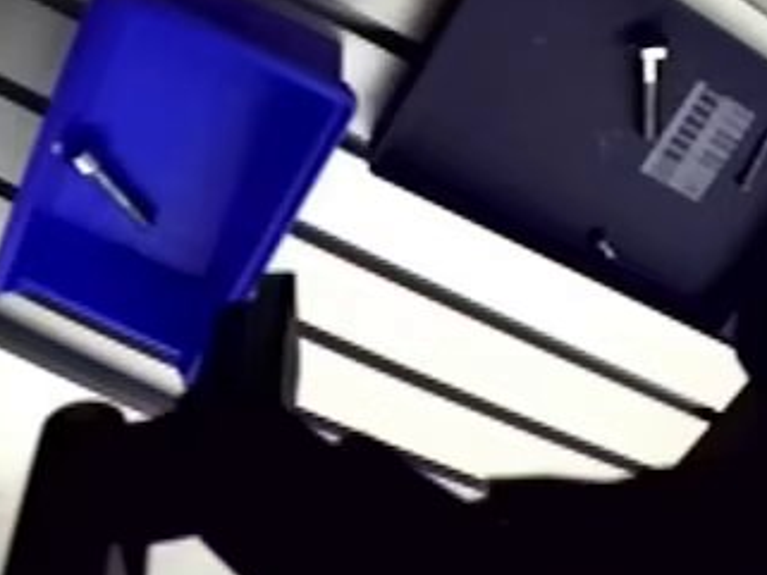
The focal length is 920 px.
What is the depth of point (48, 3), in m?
0.389
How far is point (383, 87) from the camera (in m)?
0.402
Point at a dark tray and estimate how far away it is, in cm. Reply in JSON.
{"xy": [507, 137], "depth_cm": 40.4}
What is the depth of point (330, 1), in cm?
39.2
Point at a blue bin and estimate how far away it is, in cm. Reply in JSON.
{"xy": [201, 99], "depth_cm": 40.2}
